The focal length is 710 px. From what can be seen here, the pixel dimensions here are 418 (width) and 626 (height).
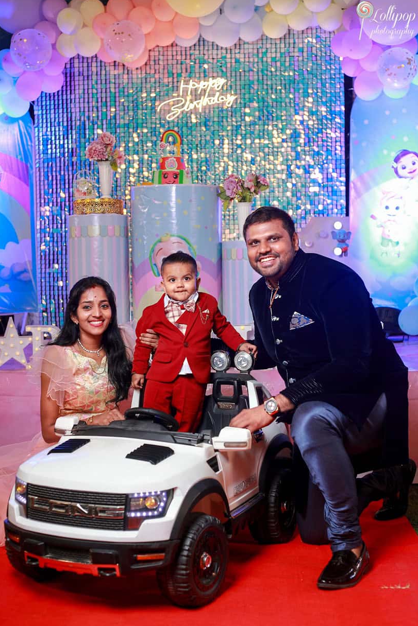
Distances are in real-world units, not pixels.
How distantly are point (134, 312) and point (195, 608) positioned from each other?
3.64 metres

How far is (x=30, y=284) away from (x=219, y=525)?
22.1 feet

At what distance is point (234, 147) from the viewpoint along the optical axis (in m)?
8.75

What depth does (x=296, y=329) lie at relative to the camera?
2.93 m

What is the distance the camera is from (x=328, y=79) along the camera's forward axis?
8648 millimetres

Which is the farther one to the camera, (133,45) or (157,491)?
(133,45)

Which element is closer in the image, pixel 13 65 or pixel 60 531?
pixel 60 531

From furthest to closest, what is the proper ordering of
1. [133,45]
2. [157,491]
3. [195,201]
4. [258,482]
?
[133,45] → [195,201] → [258,482] → [157,491]

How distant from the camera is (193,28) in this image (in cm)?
803

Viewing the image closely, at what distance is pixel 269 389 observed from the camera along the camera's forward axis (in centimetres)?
452

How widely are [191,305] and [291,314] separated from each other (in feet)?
2.13

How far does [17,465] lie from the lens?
11.6 feet

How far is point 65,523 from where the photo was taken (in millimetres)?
2293

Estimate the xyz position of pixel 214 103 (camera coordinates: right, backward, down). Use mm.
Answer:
(69, -8763, -2566)

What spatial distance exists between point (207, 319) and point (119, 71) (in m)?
6.25

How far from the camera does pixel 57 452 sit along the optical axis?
253cm

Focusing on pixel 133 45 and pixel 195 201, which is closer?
pixel 195 201

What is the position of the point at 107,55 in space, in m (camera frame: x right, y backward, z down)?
(-1.15, -8.17, -2.93)

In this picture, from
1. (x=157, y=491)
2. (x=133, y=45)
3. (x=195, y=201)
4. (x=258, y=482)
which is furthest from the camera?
(x=133, y=45)

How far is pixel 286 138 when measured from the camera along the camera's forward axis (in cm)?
870

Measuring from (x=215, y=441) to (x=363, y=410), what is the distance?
2.20 feet

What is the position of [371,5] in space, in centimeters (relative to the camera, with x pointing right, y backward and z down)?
(166, -733, -313)

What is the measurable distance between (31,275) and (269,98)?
11.8 ft
